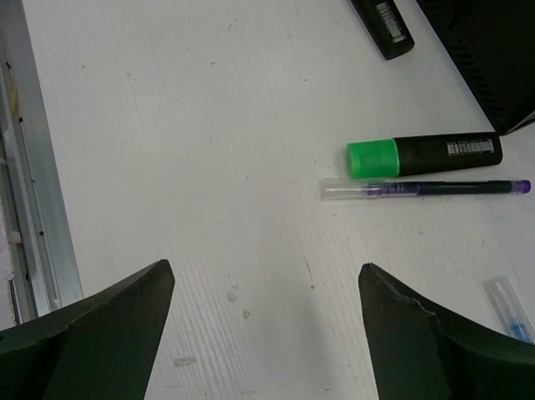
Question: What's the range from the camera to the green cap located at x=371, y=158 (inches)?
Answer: 10.5 in.

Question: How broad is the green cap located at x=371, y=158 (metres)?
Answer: 0.034 m.

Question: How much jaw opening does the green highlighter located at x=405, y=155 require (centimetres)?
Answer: 2.5 cm.

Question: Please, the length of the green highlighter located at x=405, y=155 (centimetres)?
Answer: 10.6 cm.

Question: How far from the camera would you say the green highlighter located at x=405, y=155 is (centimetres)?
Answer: 26.5 cm.

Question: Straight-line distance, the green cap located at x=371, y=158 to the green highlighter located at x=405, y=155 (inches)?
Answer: 0.9 in.

